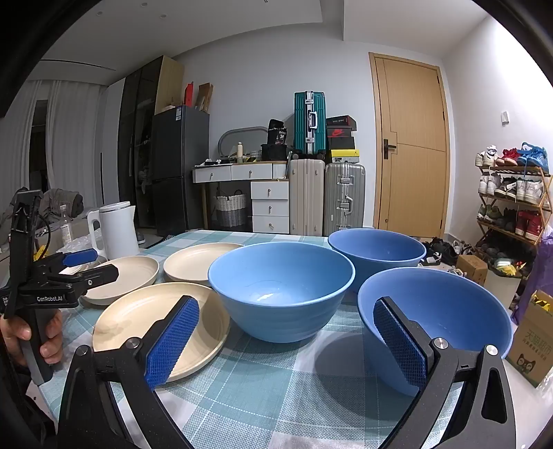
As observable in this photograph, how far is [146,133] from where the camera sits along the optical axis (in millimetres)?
2199

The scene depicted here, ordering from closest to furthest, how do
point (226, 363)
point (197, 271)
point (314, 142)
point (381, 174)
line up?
1. point (226, 363)
2. point (197, 271)
3. point (314, 142)
4. point (381, 174)

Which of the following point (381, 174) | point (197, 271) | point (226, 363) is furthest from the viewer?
point (381, 174)

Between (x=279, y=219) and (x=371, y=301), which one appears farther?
(x=279, y=219)

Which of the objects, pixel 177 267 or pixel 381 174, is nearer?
pixel 177 267

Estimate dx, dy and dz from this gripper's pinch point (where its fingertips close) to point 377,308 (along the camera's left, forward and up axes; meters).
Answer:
(-0.047, -0.029, -0.001)

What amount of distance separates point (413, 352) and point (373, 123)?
277.5 cm

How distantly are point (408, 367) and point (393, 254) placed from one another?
38.1 cm

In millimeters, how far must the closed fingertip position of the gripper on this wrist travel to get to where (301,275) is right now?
218

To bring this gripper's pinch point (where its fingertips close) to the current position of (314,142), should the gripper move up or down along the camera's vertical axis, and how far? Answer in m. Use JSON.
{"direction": "up", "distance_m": 0.947}

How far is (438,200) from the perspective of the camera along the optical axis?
2.282 meters

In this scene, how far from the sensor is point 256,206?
2120mm

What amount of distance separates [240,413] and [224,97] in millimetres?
3154

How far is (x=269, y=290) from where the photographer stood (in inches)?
13.47

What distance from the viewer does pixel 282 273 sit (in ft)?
1.157

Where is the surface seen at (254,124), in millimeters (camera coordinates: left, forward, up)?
(402, 2422, 1449)

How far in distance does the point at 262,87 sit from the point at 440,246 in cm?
277.0

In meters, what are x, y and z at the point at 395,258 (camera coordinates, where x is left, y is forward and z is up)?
(-0.225, 0.394, -0.043)

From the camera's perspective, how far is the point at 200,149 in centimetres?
235.1

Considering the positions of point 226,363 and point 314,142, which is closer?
point 226,363

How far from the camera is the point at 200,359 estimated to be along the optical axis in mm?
201

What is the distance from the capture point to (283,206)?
6.750 ft

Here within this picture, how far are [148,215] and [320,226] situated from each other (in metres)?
2.331

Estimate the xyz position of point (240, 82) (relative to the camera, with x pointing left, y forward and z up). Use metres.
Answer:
(0.620, 2.269, 2.112)

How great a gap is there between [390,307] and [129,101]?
12.574 feet

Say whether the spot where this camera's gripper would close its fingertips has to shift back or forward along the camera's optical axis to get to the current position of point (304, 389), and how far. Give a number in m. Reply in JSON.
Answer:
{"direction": "forward", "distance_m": 0.051}

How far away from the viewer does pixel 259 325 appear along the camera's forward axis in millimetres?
208
